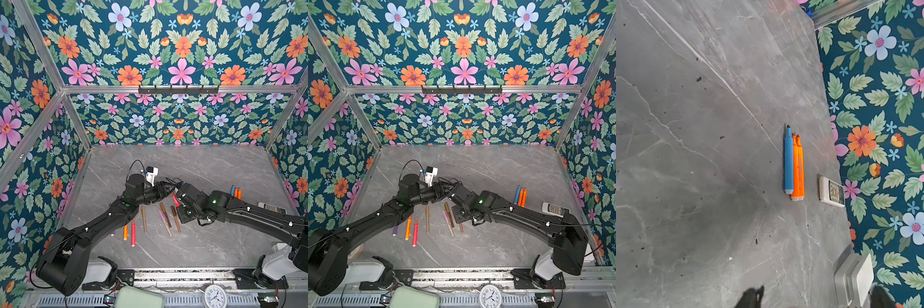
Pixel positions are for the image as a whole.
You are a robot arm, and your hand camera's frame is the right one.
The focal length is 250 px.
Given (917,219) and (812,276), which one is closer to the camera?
(812,276)

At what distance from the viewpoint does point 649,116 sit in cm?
26.9

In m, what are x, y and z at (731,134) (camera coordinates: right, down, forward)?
(-0.049, -0.024, 0.355)

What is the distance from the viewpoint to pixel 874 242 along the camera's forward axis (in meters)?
0.702

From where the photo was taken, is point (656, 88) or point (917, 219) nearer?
point (656, 88)

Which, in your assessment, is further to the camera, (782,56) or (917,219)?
(917,219)

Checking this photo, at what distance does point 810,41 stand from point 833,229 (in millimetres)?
464

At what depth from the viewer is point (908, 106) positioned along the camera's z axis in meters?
0.633

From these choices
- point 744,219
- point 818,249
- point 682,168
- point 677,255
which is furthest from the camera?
point 818,249

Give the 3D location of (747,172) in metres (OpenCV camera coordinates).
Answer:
(-0.028, 0.025, 0.369)

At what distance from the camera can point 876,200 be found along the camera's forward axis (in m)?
0.697

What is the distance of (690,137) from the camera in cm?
30.2

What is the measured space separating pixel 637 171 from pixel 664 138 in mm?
42

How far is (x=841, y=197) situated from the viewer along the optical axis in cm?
61.5

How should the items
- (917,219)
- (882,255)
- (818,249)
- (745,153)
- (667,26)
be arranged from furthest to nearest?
(882,255) → (917,219) → (818,249) → (745,153) → (667,26)

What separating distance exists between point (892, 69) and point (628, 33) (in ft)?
2.046

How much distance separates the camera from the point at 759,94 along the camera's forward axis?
428mm

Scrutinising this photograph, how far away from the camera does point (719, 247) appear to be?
1.000 ft

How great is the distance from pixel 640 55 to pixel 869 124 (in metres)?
0.595

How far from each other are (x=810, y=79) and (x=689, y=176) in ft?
1.431

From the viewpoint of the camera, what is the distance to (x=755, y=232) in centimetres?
36.0

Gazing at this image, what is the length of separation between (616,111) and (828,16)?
2.193ft

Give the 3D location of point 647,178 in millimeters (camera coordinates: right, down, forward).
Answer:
(-110, 22, 255)
